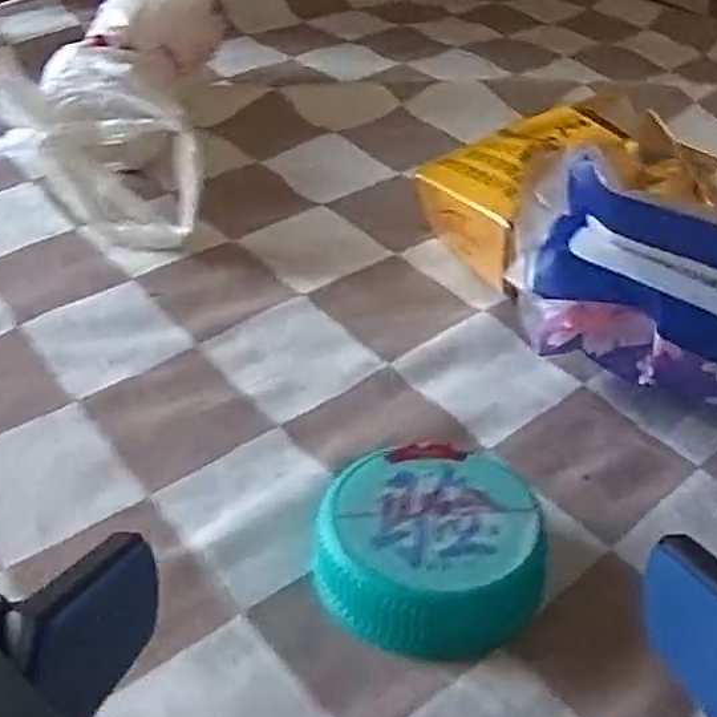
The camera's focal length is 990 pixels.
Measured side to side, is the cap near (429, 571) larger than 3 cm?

yes

